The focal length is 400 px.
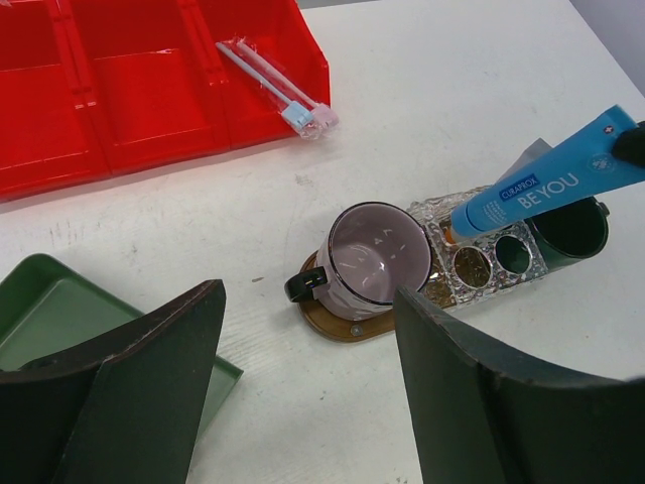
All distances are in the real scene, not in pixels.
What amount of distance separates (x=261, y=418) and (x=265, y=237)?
179 mm

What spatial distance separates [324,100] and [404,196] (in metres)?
0.147

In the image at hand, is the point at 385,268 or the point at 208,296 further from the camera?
the point at 385,268

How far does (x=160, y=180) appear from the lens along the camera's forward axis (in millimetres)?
423

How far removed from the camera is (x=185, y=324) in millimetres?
110

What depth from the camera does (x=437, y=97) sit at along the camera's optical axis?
0.553 metres

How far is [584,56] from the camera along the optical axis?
0.660 m

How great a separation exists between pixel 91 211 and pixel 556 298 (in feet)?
1.739

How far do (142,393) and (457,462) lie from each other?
67mm

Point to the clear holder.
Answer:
(484,256)

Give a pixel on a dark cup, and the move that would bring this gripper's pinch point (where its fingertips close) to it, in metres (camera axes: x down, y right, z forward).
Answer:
(570, 227), offset (-0.037, 0.270, 0.265)

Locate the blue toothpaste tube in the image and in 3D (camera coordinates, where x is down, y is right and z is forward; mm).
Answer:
[544, 187], at (-37, 141, 247)

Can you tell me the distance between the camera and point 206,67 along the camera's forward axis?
1.282 feet

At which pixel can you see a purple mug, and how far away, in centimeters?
(377, 256), 40.1 centimeters

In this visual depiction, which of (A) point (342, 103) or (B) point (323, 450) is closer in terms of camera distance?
(B) point (323, 450)

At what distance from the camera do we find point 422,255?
1.098ft

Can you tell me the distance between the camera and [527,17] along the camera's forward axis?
668 millimetres

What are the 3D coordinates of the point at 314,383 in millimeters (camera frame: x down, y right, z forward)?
(132, -5, 381)

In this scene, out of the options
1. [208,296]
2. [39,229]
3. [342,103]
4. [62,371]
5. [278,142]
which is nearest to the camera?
[62,371]

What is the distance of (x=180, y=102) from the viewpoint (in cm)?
45.7

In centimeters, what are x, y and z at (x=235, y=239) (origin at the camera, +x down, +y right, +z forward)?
(-0.7, -8.9, 41.6)

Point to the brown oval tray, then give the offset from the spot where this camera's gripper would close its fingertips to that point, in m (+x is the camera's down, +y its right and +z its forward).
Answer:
(348, 325), offset (0.058, 0.032, 0.230)
